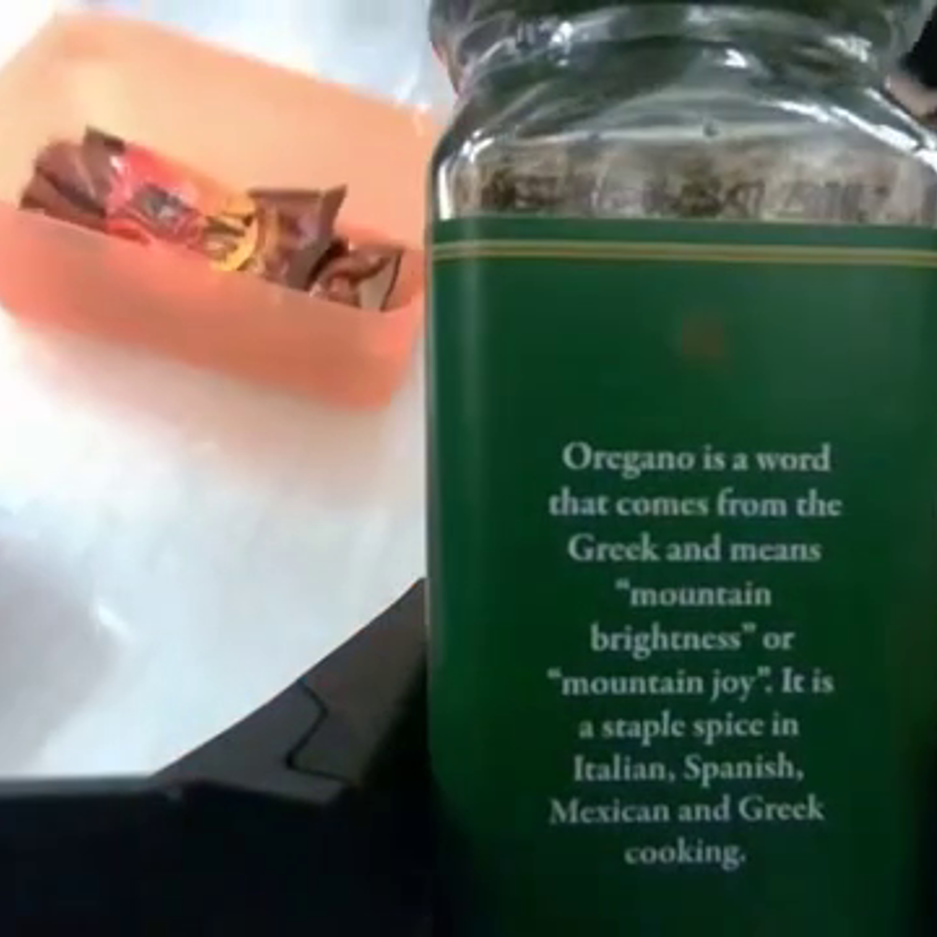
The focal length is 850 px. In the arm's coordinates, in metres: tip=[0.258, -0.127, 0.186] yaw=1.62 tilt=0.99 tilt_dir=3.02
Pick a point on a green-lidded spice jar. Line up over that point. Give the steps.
Green-lidded spice jar: pixel (698, 191)
Where the gripper would land: (640, 623)
Offset right in the image ~ -0.015 m (measured in the arm's xy plane; from this camera angle, the point appears right of the landing spot)
Offset up in the image ~ 0.005 m
Image right, in the arm's axes = (cos(yaw), sin(yaw)) = (cos(1.62), sin(1.62)) = (-0.049, 0.999)
Image up, in the arm's axes = (-sin(yaw), cos(yaw)) = (-0.999, -0.049)
Move = offset right * image right + offset up * image up = -0.015 * (-0.049, 0.999) + 0.005 * (-0.999, -0.049) = (-0.004, -0.015) m
New position = tip + move = (0.258, -0.127) + (-0.004, -0.015) = (0.254, -0.142) m
Distance to move = sqrt((-0.004)**2 + (-0.015)**2) = 0.016 m
Lined up to begin with (within 0.02 m)? 0.016 < 0.02, so yes
